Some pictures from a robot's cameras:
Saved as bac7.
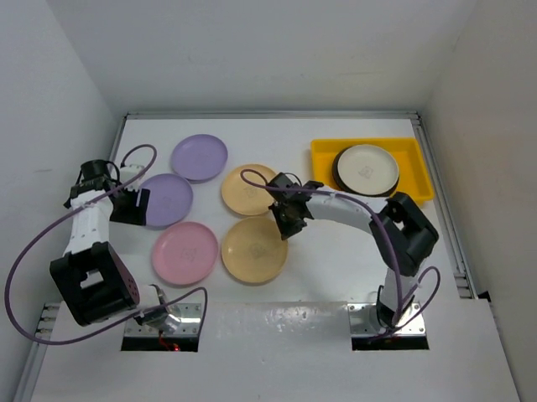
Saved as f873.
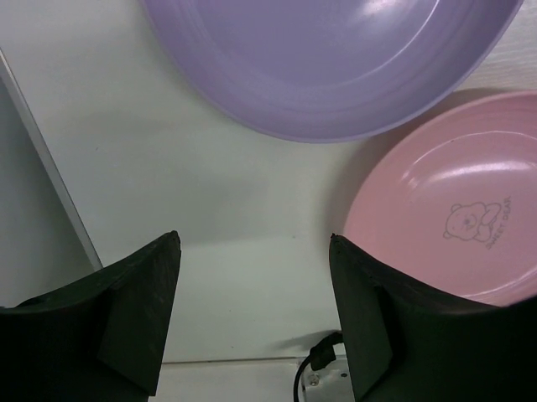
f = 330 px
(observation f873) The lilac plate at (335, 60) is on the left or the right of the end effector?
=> Right
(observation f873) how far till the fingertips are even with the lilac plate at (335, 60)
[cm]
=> 11 cm
